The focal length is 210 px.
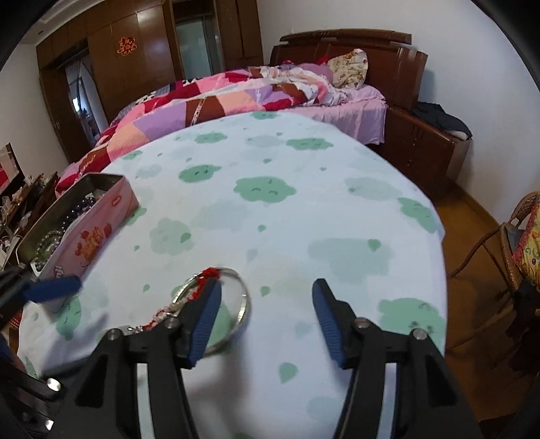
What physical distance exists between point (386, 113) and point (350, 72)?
15.54 inches

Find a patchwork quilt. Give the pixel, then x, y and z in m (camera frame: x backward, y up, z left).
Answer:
(216, 98), at (-0.822, 0.628, 0.223)

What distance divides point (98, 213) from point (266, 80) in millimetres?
1234

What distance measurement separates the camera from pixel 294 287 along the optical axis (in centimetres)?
14.3

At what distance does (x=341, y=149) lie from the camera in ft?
0.861

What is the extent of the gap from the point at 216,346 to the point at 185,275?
0.068 m

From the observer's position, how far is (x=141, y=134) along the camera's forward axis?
2.282 ft

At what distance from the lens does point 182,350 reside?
0.064m

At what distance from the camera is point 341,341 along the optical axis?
0.069 m

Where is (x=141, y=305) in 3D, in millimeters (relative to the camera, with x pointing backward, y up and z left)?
(-144, -62, 102)

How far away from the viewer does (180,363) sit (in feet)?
0.201

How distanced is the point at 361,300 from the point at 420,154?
4.162 ft

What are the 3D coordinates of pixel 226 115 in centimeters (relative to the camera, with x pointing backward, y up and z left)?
(-80.8, 51.1, 16.5)

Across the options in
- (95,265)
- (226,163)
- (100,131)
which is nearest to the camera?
(95,265)

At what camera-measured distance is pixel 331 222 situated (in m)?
0.179

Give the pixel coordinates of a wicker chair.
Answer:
[506, 247]

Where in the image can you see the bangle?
(245, 304)

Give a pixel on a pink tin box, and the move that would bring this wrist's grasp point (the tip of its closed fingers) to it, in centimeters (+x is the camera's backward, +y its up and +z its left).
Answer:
(91, 236), offset (-4.9, 2.9, 20.0)

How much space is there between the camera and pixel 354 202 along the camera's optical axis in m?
0.191

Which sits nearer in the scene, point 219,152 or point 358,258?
point 358,258

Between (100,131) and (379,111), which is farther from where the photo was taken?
(100,131)
